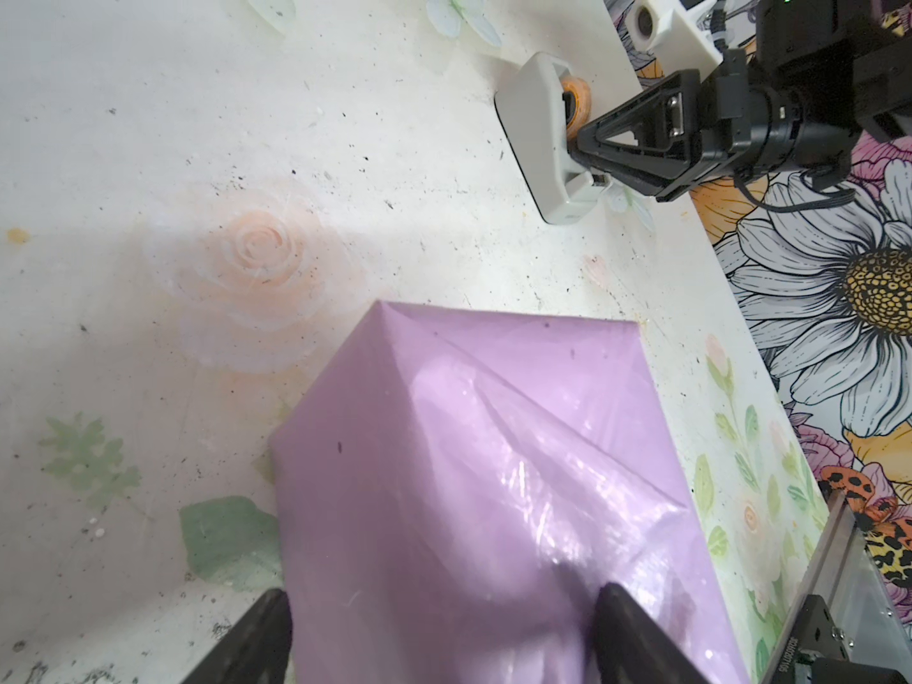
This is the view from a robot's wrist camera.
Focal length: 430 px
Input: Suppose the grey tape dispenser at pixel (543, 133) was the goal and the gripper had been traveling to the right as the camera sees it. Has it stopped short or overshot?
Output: stopped short
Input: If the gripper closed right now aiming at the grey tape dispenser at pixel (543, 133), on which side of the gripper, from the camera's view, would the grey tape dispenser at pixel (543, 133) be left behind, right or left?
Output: right
